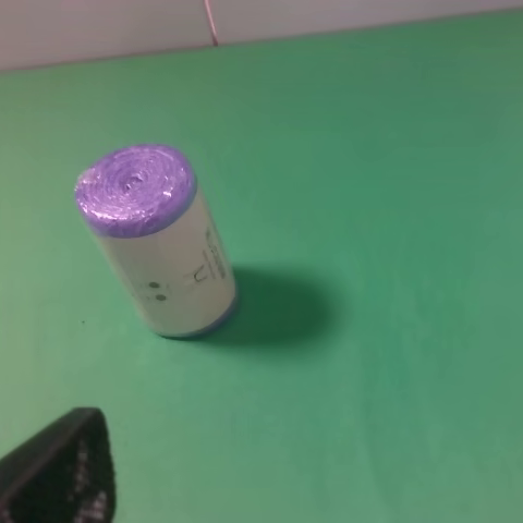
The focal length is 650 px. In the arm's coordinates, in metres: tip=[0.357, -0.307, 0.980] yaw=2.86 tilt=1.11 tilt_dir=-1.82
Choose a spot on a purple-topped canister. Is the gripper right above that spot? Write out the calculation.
Purple-topped canister: pixel (140, 198)
Where the gripper would land: below the image
Gap right in the image ≈ -0.118 m
Gap up in the image ≈ 0.203 m
Image right, in the arm's axes = (cos(yaw), sin(yaw)) = (cos(2.86), sin(2.86)) = (-0.961, 0.278)
Image up, in the arm's axes = (-sin(yaw), cos(yaw)) = (-0.278, -0.961)
Move = gap right × image right + gap up × image up = -0.118 × (-0.961, 0.278) + 0.203 × (-0.278, -0.961) = (0.057, -0.228) m
Target = tip + move = (0.357, -0.307) + (0.057, -0.228) = (0.414, -0.535) m
Distance to move = √(0.057² + (-0.228)²) = 0.235 m
Lined up (within 0.02 m)? 0.235 ≥ 0.02, so no
